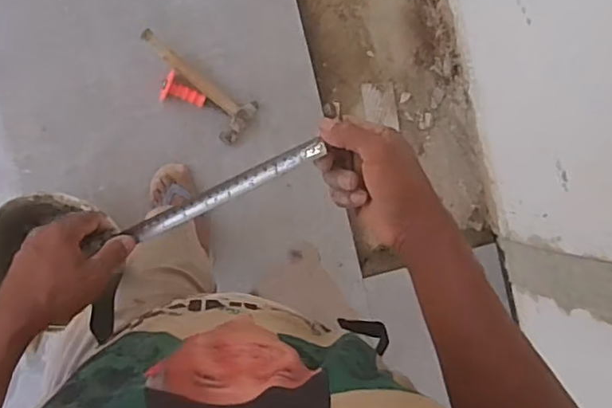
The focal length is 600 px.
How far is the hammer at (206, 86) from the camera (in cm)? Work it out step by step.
Opposite edges: (141, 36), (256, 117)
Real span across the line of sight ~ 32.2 cm
Span in pixels = sqrt((256 - 141)**2 + (117 - 36)**2) = 141 px
Depth = focal length * real span / span in pixels = 600 * 32.2 / 141 = 137.0 cm
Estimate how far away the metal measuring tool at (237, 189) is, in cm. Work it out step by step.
Opposite edges: (130, 237), (325, 145)
Real span across the line of sight ~ 19.3 cm
Span in pixels = sqrt((325 - 130)**2 + (237 - 145)**2) = 216 px
Depth = focal length * real span / span in pixels = 600 * 19.3 / 216 = 53.6 cm
